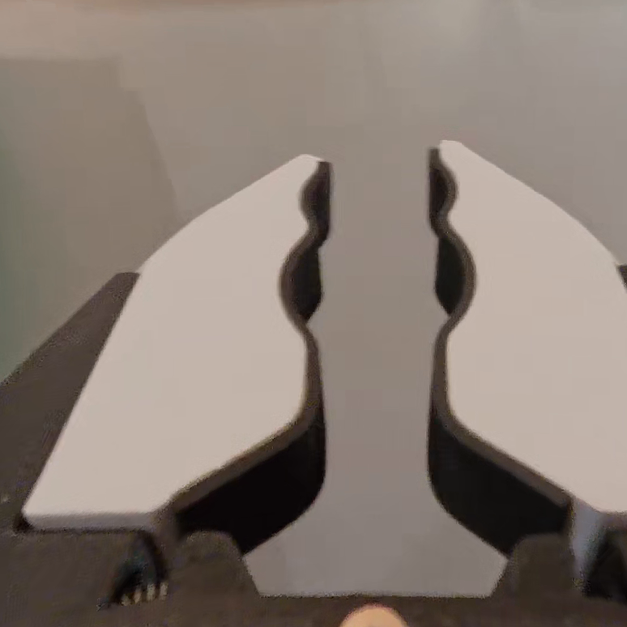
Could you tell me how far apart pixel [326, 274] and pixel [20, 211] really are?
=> 4.9 inches
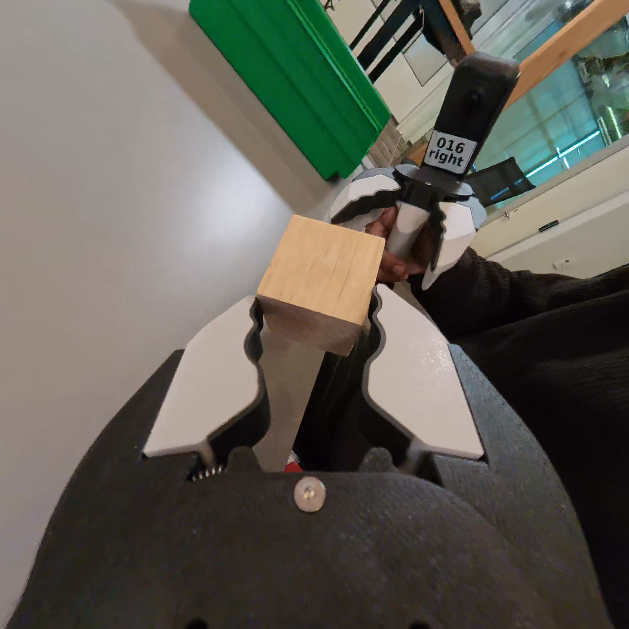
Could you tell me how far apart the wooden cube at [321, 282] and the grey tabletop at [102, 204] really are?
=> 6.2 inches
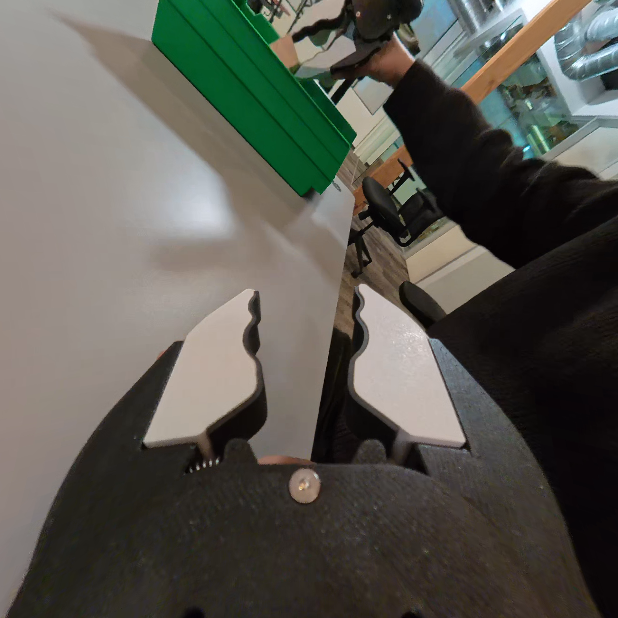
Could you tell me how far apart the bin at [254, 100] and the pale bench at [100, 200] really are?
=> 10.9 inches
